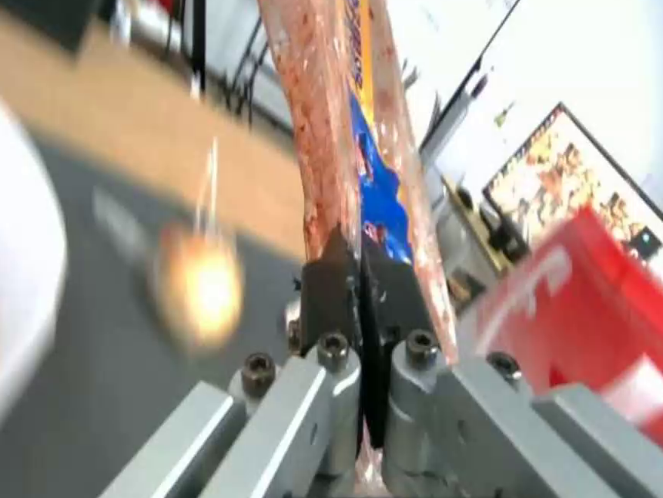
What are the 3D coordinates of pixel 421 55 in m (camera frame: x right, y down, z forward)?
(0.725, -1.169, 3.050)

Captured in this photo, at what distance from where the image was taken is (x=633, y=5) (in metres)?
3.101

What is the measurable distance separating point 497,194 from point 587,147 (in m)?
0.317

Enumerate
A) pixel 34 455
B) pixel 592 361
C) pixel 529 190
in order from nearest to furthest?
pixel 34 455 → pixel 592 361 → pixel 529 190

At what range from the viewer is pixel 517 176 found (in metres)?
1.464

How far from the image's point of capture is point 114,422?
10.48 inches

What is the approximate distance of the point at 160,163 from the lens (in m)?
0.485

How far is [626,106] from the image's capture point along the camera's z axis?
10.648 ft

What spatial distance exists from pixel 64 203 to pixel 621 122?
408.9 cm

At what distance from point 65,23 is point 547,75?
3834 millimetres

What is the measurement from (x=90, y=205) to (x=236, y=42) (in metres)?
2.635

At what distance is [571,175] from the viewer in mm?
1382

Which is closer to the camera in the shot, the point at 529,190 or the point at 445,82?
the point at 529,190

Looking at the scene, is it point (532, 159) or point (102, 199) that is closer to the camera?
point (102, 199)

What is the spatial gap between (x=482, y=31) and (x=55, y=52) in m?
3.279

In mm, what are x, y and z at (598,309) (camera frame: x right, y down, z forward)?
(223, 38, 317)

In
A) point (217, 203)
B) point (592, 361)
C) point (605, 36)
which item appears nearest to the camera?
point (592, 361)

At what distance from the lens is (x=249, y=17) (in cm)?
267.0

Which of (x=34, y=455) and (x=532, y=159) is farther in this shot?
(x=532, y=159)

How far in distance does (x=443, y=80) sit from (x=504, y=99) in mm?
678

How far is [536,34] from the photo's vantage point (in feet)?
10.680

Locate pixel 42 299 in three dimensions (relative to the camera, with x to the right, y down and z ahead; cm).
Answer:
(-15.1, 2.0, 18.7)

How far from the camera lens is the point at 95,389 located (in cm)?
27.0
